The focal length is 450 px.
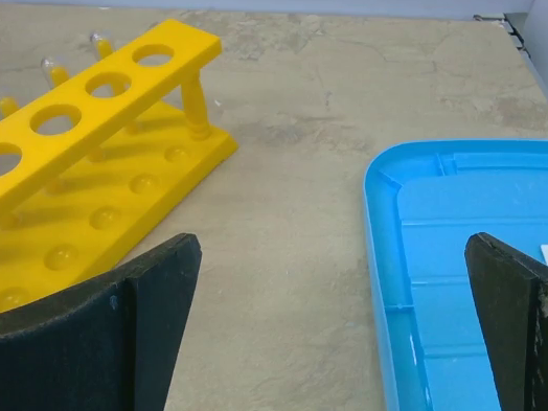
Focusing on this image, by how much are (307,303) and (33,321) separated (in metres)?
0.19

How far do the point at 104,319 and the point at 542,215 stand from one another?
284 mm

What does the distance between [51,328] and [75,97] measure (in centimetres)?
17.8

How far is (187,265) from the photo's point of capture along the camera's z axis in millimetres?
143

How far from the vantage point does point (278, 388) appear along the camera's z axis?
23.0cm

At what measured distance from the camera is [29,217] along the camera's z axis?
0.28 metres

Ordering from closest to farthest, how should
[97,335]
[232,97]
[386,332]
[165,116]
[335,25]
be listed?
[97,335], [386,332], [165,116], [232,97], [335,25]

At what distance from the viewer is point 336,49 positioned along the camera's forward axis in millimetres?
415

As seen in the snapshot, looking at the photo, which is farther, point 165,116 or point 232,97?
point 232,97

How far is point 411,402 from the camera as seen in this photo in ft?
0.71

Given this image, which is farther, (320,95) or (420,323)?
(320,95)

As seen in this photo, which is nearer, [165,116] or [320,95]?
[165,116]

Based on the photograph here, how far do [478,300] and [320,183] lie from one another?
0.621 feet

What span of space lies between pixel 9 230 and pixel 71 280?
56 mm

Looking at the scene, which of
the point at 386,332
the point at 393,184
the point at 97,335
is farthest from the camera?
the point at 393,184

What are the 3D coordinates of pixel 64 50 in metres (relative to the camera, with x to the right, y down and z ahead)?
(-0.179, -0.134, 0.412)

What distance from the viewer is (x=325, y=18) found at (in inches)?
17.69

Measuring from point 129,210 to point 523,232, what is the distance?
0.25m

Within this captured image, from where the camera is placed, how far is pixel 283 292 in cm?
26.3

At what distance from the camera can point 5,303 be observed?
249mm

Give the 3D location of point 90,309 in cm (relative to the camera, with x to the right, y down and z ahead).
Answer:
(-3.4, 2.0, 9.2)

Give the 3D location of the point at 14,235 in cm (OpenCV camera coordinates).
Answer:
(-14.5, 1.7, 27.6)

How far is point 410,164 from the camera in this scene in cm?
31.2
